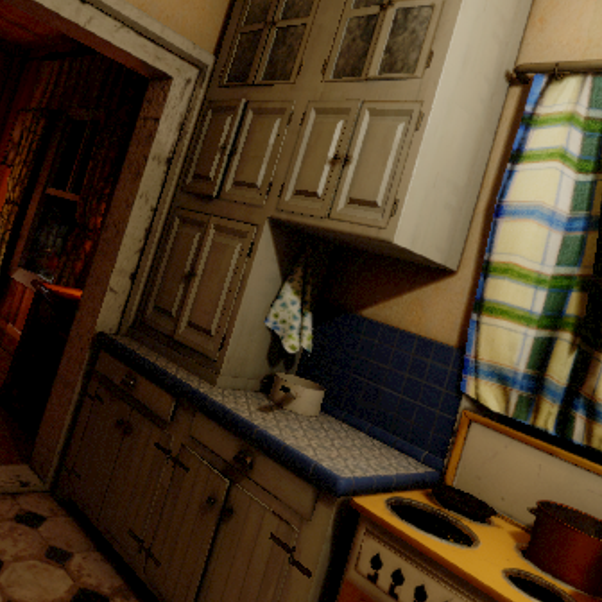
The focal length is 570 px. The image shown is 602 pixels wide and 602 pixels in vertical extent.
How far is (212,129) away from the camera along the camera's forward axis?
8.77 feet

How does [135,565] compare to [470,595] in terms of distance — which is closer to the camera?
[470,595]

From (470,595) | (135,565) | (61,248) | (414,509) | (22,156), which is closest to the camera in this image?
(470,595)

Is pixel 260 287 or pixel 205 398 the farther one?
pixel 260 287

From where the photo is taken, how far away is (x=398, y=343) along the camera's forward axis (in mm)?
2468

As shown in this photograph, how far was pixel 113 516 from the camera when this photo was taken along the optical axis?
2436mm

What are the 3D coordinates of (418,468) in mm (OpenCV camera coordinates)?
(398, 577, 2219)

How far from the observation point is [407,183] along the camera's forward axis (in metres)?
1.99

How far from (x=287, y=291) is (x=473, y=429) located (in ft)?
2.90

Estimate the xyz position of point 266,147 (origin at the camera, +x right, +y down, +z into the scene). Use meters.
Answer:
(-0.16, -0.68, 2.44)

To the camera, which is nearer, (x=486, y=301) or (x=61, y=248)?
(x=486, y=301)

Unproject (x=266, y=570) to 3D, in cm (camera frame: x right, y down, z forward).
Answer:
(-13, 82, 192)

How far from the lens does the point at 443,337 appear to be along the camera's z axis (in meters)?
2.39

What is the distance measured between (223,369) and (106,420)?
2.06ft

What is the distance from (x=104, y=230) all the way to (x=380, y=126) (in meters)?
1.53

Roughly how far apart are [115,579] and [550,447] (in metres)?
1.68

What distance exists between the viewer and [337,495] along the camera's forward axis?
1.77m

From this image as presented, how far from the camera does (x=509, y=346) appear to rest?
7.12 feet

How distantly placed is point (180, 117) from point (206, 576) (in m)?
2.01

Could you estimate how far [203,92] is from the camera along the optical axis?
2795 millimetres

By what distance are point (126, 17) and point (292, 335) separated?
5.29 feet

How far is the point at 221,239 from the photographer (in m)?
2.52

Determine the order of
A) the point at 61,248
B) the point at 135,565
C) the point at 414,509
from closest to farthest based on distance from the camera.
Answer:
the point at 414,509 → the point at 135,565 → the point at 61,248
